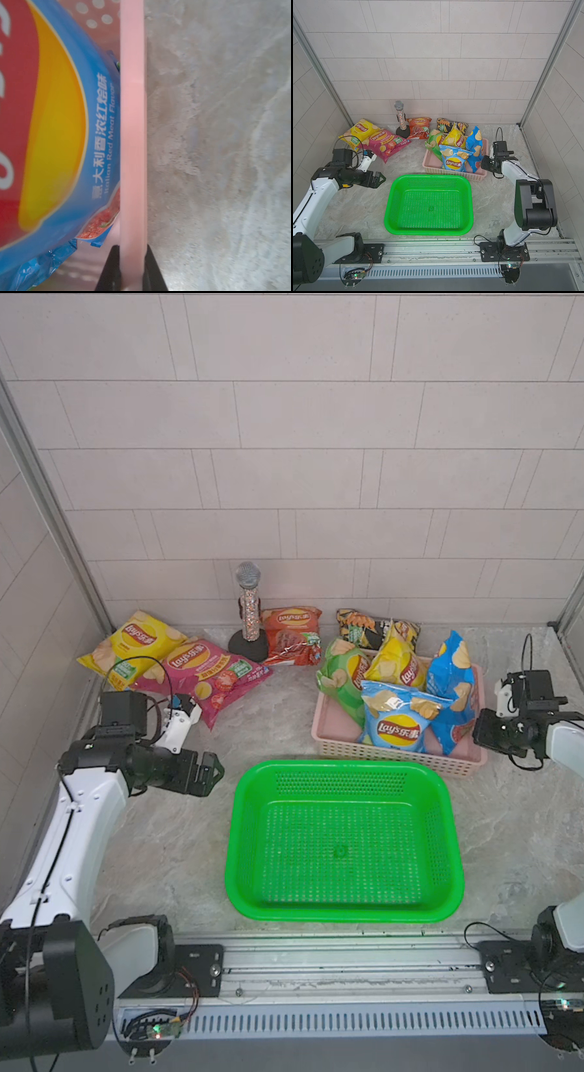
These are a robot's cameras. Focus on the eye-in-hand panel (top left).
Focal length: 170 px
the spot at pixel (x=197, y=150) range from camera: 15cm
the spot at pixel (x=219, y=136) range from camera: 15cm
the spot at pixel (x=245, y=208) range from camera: 14cm
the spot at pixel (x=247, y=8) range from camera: 15cm
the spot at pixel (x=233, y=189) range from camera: 14cm
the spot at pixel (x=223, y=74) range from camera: 15cm
